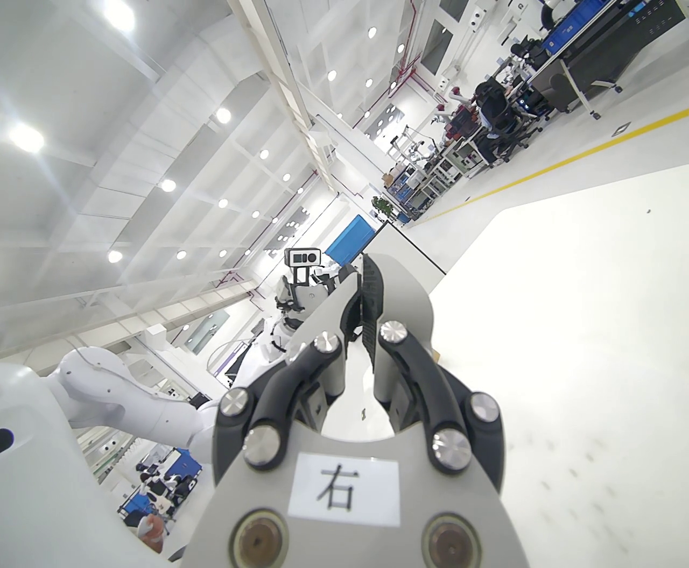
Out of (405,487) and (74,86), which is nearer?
(405,487)

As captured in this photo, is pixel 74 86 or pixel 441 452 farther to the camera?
pixel 74 86

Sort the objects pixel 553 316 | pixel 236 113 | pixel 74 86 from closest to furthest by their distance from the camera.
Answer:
1. pixel 553 316
2. pixel 74 86
3. pixel 236 113

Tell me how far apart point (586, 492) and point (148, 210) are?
5613mm

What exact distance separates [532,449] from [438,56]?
331.09 inches

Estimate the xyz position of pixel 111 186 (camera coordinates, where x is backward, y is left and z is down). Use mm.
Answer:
(-3402, 3210, -1137)

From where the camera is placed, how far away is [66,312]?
13.017 feet

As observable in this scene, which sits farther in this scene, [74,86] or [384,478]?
[74,86]

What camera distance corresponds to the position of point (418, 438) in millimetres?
68

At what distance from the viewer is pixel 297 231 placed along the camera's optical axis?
23.724 ft

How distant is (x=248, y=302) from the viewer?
23.797 ft

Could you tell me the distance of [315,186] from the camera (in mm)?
7160

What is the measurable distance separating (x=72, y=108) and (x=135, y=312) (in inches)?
156.66

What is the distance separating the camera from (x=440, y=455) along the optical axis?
6.2cm

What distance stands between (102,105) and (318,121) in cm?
365.5

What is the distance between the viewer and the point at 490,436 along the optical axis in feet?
0.227

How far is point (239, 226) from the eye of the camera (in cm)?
641.5

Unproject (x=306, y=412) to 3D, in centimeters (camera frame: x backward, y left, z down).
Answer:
(-8.3, 1.2, 4.8)

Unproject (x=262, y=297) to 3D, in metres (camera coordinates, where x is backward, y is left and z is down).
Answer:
(-7.329, 2.244, 0.809)

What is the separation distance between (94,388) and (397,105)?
780.7 cm

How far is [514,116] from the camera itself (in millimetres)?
3823

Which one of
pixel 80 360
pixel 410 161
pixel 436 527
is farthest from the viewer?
pixel 410 161

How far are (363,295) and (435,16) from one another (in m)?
8.052
